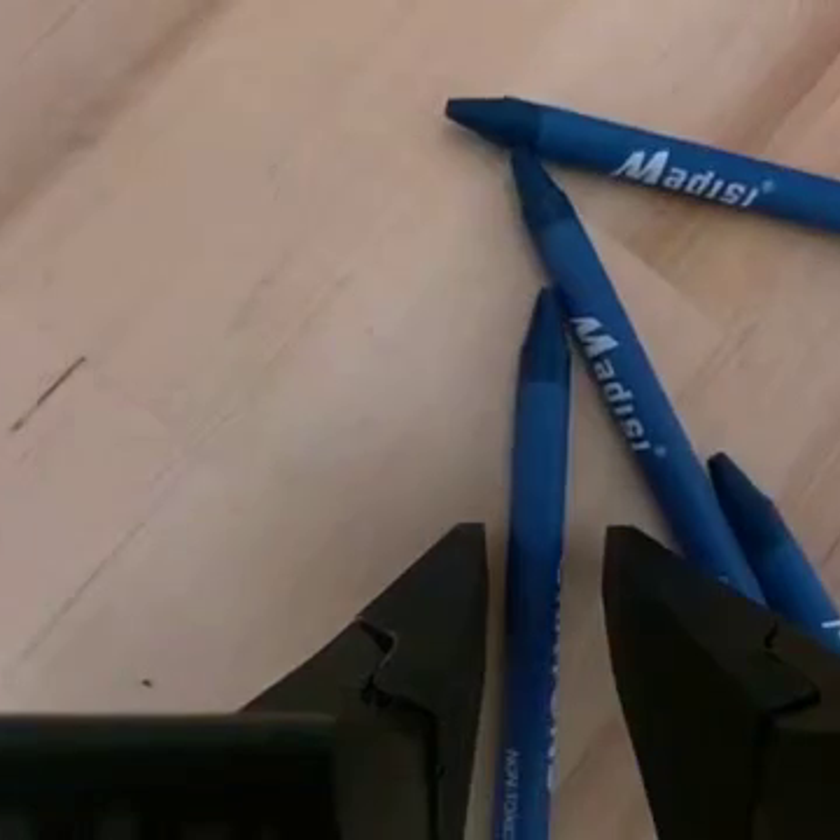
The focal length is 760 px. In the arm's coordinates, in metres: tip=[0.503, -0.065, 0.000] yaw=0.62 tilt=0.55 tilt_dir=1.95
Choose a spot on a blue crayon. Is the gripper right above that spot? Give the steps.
Blue crayon: pixel (540, 442)
Going straight down, the gripper lands at: (552, 552)
Error right in the image ≈ -0.003 m
Error up in the image ≈ 0.015 m
Image right, in the arm's axes = (cos(yaw), sin(yaw)) = (cos(0.62), sin(0.62)) = (0.814, 0.581)
Image up, in the arm's axes = (-sin(yaw), cos(yaw)) = (-0.581, 0.814)
Move = error right × image right + error up × image up = -0.003 × (0.814, 0.581) + 0.015 × (-0.581, 0.814) = (-0.011, 0.010) m
New position = tip + move = (0.503, -0.065) + (-0.011, 0.010) = (0.492, -0.055) m
Distance to move = √((-0.011)² + 0.010²) = 0.015 m
Lined up (within 0.02 m)? 0.015 < 0.02, so yes
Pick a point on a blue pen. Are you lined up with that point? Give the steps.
Blue pen: pixel (582, 141)
Going straight down, the gripper lands at: (552, 552)
Error right in the image ≈ 0.004 m
Error up in the image ≈ 0.060 m
Image right, in the arm's axes = (cos(yaw), sin(yaw)) = (cos(0.62), sin(0.62)) = (0.814, 0.581)
Image up, in the arm's axes = (-sin(yaw), cos(yaw)) = (-0.581, 0.814)
Move = error right × image right + error up × image up = 0.004 × (0.814, 0.581) + 0.060 × (-0.581, 0.814) = (-0.032, 0.051) m
New position = tip + move = (0.503, -0.065) + (-0.032, 0.051) = (0.471, -0.014) m
Distance to move = √((-0.032)² + 0.051²) = 0.060 m
Lined up (within 0.02 m)? 0.060 ≥ 0.02, so no
